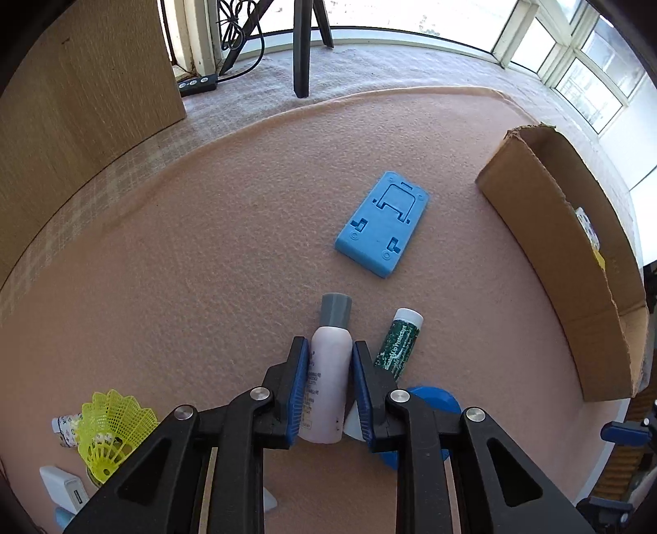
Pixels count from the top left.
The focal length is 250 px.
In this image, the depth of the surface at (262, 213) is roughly 152 mm.
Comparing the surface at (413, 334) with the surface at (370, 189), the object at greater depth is the surface at (370, 189).
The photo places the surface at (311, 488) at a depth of 98 mm.
